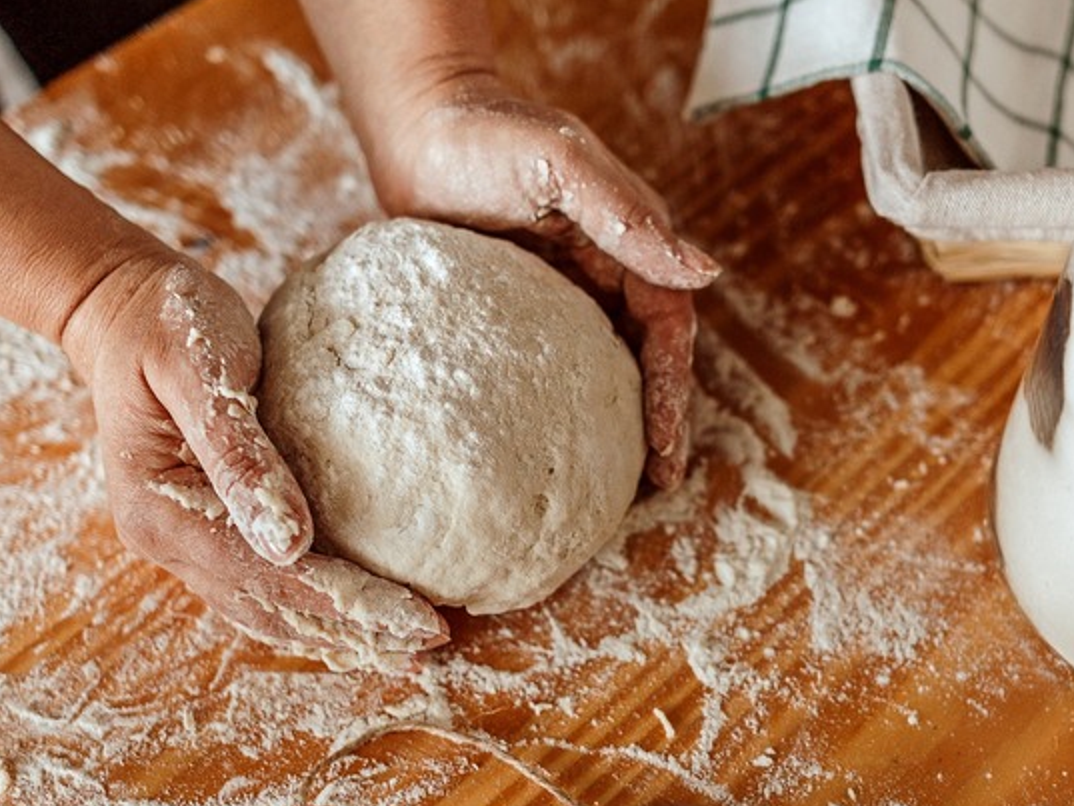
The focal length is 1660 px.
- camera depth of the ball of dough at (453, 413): 21.4 inches.
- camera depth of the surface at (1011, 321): 26.0 inches.
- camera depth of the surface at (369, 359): 21.7 inches.
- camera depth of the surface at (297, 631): 21.9 inches.
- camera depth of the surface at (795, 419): 25.2 inches.
